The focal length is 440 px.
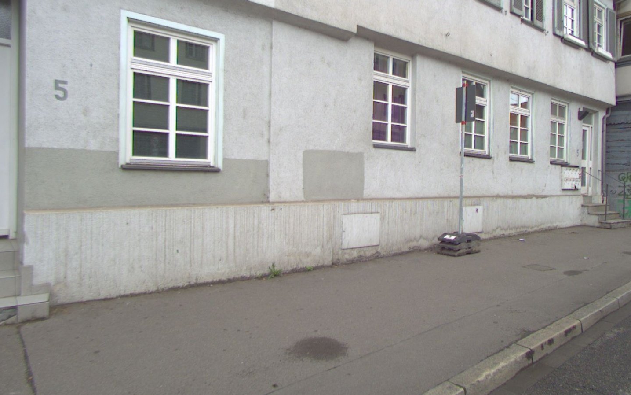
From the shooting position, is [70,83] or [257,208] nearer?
[70,83]

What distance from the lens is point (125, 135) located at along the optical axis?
4991 mm

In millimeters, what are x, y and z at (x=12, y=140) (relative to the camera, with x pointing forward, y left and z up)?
(5000, 3343, 612)

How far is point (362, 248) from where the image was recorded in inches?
276

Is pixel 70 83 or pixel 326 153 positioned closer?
pixel 70 83

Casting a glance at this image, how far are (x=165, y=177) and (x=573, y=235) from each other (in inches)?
357

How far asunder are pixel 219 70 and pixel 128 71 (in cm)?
109

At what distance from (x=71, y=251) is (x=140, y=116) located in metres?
1.61

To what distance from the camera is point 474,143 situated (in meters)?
9.18

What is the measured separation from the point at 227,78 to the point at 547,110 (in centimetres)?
883

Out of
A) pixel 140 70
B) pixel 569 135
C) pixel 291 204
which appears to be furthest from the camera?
pixel 569 135

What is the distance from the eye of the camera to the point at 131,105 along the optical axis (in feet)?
16.7

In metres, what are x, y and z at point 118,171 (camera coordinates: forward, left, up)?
(4.95, 2.17, 0.28)

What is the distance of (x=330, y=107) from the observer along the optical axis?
21.9 ft

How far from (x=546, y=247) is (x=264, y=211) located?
228 inches

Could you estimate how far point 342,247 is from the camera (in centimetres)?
675

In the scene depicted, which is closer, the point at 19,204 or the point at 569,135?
the point at 19,204

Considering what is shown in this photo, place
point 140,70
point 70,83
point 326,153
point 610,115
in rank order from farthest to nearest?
point 610,115 → point 326,153 → point 140,70 → point 70,83

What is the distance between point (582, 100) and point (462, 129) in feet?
19.9

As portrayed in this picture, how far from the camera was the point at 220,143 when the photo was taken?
5.69 m

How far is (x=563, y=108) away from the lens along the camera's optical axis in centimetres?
1165

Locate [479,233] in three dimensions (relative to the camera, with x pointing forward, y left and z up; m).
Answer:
(7.78, -2.96, -0.63)

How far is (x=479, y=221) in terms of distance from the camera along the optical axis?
8985 mm
